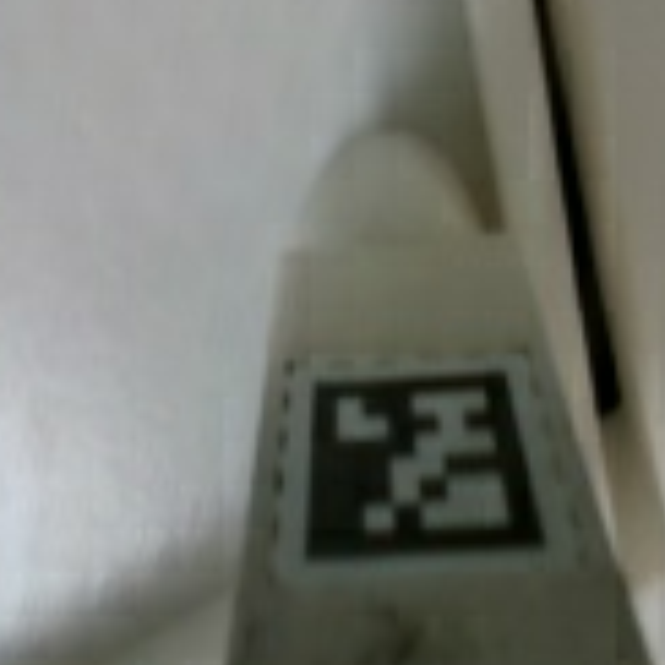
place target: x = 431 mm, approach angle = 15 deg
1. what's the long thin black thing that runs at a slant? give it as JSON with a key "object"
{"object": "dark slot or strip"}
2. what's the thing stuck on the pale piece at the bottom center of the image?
It's a square black and white fiducial marker.
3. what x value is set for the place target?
The place target x is 431 mm.
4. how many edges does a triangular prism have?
9 edges
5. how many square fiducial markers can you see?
There is one marker.
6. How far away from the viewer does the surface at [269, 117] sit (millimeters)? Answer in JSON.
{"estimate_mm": 131}
